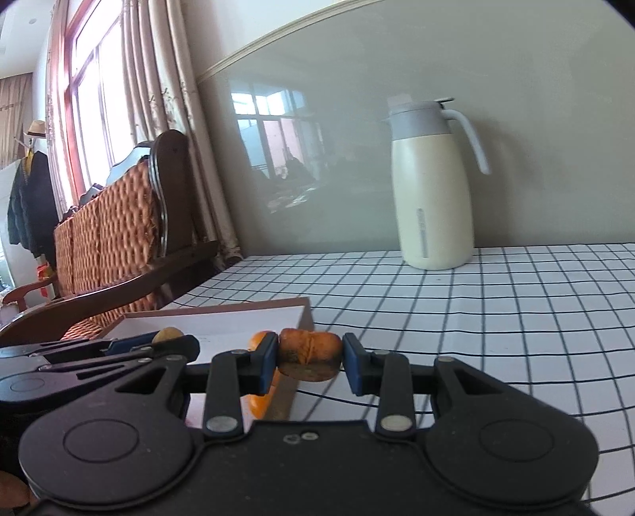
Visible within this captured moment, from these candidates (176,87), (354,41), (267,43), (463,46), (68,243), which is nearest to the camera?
(463,46)

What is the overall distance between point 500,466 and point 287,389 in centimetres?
22.9

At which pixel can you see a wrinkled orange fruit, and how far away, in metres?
(310, 353), 0.125 metres

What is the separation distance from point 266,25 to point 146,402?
83.7cm

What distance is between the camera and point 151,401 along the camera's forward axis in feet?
0.198

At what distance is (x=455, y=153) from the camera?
0.401m

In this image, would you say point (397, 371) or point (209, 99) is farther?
point (209, 99)

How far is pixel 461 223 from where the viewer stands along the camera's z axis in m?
0.430

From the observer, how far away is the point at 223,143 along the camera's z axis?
750mm

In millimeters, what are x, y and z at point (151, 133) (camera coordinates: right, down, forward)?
(-506, -427, 761)

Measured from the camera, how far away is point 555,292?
0.299 meters

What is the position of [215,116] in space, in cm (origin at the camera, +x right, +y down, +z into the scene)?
(-27.5, -43.4, 72.9)

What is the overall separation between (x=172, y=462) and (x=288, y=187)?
0.704 m

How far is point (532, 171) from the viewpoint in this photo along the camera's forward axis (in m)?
0.422

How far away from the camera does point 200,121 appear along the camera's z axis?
2.329ft

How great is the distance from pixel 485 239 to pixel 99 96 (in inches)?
74.24

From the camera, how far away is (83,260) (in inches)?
42.35

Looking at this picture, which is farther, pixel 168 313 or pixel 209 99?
pixel 209 99
